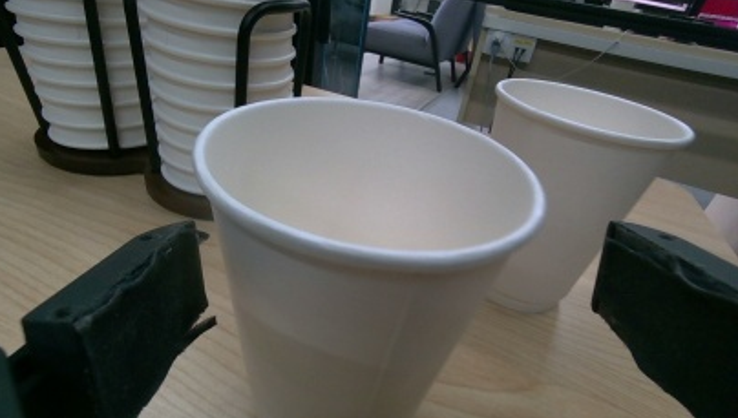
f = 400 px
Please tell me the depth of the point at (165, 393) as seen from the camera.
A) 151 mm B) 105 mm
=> A
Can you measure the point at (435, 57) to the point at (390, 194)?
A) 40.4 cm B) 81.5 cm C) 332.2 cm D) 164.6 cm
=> C
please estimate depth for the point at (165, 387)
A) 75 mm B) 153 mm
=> B
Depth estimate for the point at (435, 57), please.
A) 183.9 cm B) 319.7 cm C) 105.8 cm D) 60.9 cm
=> B
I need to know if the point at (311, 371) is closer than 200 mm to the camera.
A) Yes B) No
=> A
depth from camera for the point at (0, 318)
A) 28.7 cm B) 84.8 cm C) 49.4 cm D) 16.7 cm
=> D
